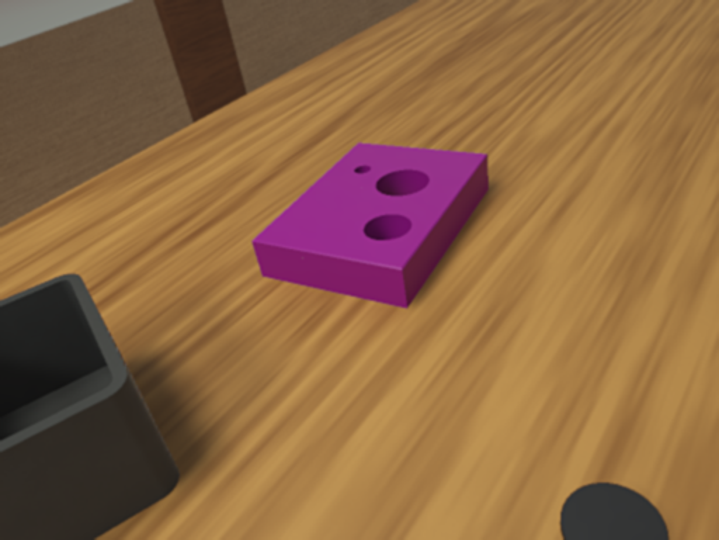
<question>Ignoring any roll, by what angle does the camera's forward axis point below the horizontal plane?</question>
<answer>around 35°</answer>
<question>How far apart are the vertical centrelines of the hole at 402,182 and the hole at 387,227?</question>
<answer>around 1.4 inches</answer>
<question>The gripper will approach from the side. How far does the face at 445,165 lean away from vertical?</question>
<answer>around 90°</answer>
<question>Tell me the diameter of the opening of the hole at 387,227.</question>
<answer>around 0.7 inches</answer>
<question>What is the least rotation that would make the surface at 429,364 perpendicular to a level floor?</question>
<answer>around 90°</answer>
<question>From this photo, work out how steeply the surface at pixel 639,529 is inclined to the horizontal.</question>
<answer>around 0°</answer>
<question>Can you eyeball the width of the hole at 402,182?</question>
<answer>around 0.9 inches</answer>
